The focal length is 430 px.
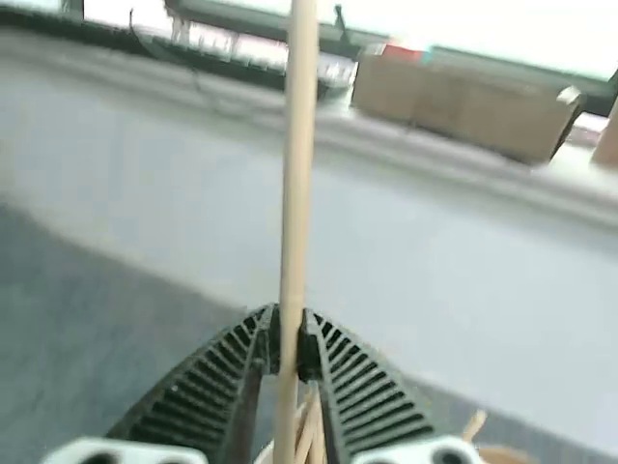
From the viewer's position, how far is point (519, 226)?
40.3 cm

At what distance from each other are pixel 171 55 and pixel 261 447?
384 mm

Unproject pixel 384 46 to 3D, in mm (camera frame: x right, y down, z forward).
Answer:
(60, -172, 405)

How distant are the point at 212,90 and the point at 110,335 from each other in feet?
0.94

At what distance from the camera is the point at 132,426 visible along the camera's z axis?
7.9 cm

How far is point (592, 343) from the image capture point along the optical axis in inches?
16.34

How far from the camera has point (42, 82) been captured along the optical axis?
1.862 ft

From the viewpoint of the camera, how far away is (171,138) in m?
0.52

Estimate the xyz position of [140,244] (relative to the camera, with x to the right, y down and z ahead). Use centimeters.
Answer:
(-24.7, 1.5, 60.0)

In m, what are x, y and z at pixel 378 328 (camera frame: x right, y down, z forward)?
(0.067, 0.110, 0.502)

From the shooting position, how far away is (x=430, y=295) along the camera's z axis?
46.3 centimetres

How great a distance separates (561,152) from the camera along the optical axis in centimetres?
42.3

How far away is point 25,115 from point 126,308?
0.32m

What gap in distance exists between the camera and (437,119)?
370 mm

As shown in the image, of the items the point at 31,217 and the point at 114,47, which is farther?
the point at 31,217

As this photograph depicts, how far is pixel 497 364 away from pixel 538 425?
0.265 ft

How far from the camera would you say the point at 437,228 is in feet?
1.43

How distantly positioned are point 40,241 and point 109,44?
315 mm

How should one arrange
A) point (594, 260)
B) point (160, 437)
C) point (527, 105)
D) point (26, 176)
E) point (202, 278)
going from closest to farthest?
point (160, 437)
point (527, 105)
point (594, 260)
point (202, 278)
point (26, 176)

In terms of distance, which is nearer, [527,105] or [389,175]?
[527,105]

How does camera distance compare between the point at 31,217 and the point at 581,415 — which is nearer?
the point at 581,415

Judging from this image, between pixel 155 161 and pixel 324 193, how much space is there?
22.5 centimetres

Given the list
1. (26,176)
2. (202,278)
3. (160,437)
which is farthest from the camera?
(26,176)
